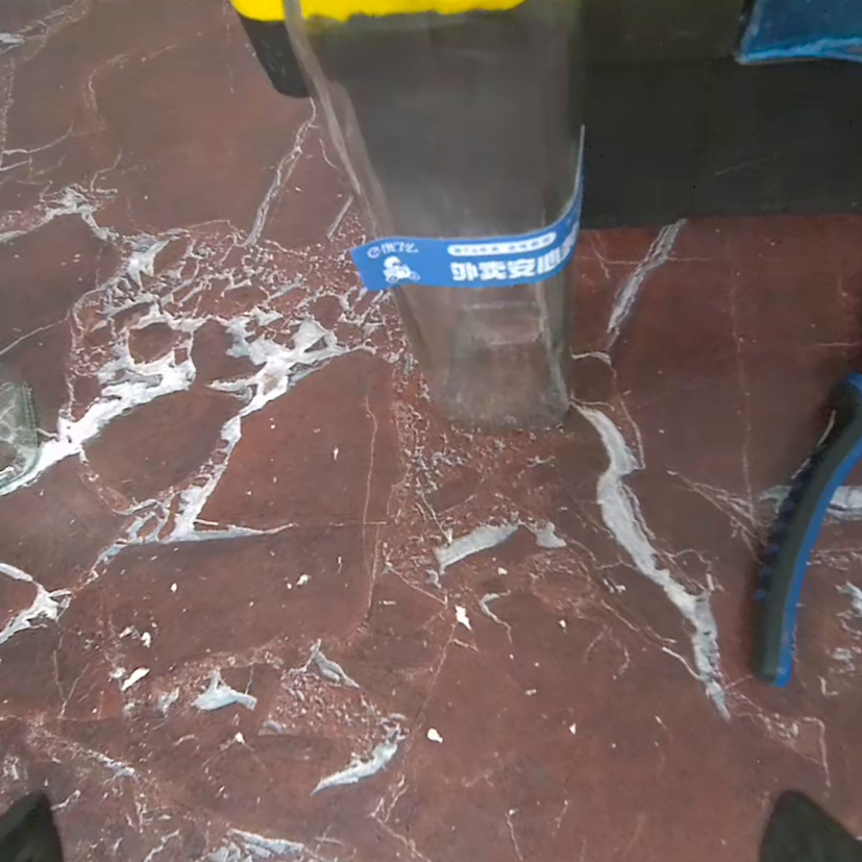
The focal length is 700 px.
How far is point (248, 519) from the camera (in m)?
0.299
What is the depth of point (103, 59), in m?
0.420
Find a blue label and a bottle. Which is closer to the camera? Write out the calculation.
Blue label: pixel (433, 262), depth ≈ 17.9 cm
Bottle: pixel (433, 14), depth ≈ 12.1 cm
Compare the depths: 12.1 < 17.9
Closer: bottle
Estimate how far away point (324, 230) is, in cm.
34.2
